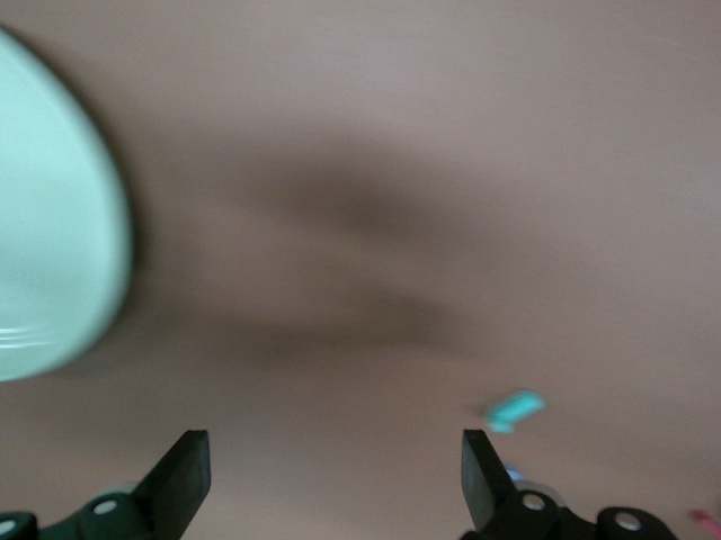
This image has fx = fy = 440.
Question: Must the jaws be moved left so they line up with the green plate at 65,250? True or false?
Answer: true

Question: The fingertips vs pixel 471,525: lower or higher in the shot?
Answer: higher

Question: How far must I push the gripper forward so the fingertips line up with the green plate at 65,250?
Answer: 8.1 centimeters

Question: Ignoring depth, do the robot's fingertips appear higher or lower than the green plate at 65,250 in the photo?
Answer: lower

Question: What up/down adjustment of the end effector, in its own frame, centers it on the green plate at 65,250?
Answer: up: 6.9 centimeters

